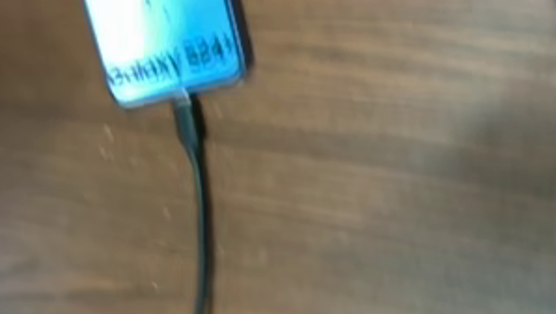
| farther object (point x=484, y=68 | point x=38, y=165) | point x=38, y=165 |
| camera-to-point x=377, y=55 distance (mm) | 235 |
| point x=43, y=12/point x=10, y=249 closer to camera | point x=43, y=12 |
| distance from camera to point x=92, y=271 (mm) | 334 |
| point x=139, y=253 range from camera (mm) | 316 |
